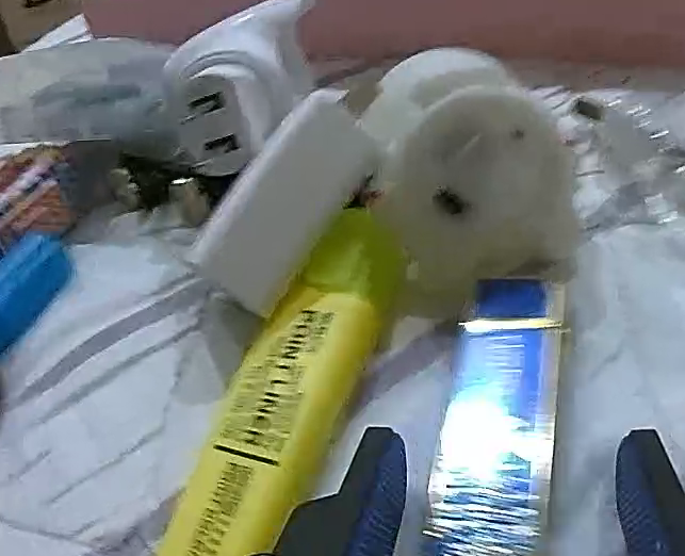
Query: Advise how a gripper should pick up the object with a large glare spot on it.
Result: Close the jaws gently on its two long sides so the shiny surface doesn't slip or get crushed.
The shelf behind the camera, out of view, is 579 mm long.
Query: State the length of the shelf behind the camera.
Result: 579 mm
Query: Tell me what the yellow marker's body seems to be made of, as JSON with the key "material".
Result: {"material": "plastic"}
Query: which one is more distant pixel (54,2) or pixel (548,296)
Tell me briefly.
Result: Probably pixel (54,2).
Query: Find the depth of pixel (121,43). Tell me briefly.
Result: 210mm.
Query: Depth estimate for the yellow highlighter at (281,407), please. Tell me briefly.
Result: Depth: 134mm.
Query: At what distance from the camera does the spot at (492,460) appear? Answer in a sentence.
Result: That's 108mm.
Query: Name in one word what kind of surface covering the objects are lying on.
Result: Cloth
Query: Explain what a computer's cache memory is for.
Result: It keeps frequently used data close to the processor so it can be reached faster.
